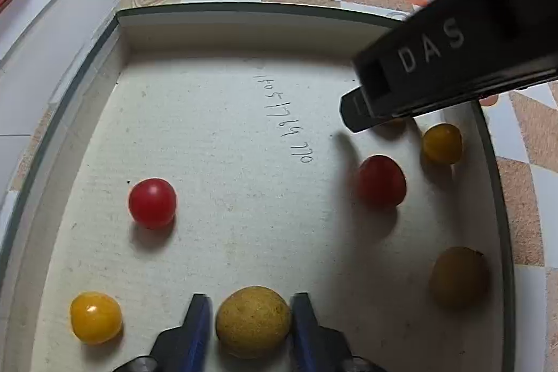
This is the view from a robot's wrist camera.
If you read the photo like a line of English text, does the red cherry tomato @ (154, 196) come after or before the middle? before
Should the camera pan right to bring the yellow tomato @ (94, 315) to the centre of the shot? no
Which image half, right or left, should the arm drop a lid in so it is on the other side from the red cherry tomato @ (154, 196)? right
